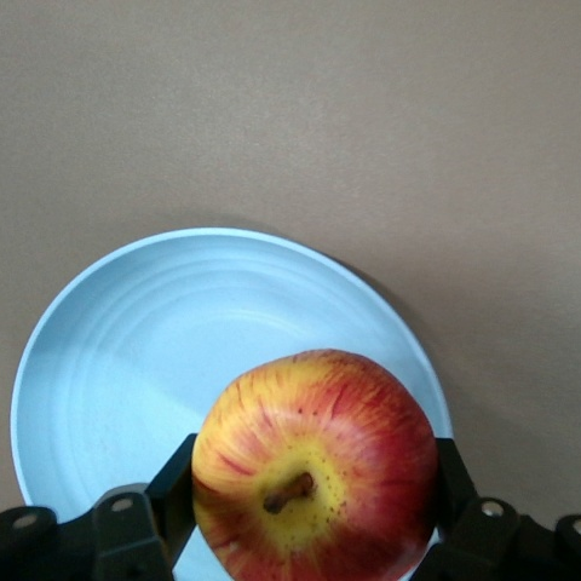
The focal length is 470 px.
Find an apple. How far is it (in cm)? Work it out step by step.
Pixel: (316, 467)
Opposite edges: (191, 465), (437, 465)
Apparent size = 437 − 191 = 246 px
Physical size ≈ 6.6 cm
Depth = focal length × physical size ÷ apparent size = 470 × 6.6 ÷ 246 = 12.6 cm
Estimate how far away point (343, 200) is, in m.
0.21
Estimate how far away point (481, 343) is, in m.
0.21
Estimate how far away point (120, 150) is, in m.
0.22
